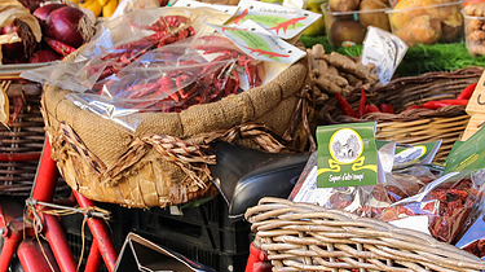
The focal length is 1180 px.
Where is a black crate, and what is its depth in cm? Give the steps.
Pixel: (197, 226)
Edge pixels: (133, 215), (250, 233)
Size in the image = √((250 - 133)² + (233 - 215)²) = 118 px
Physical size ≈ 15.9 cm
Distance = focal length × physical size / size in the image = 1180 × 15.9 / 118 = 159.0 cm
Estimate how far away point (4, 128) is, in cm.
168.9
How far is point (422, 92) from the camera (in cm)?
183.1
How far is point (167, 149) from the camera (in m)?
1.443
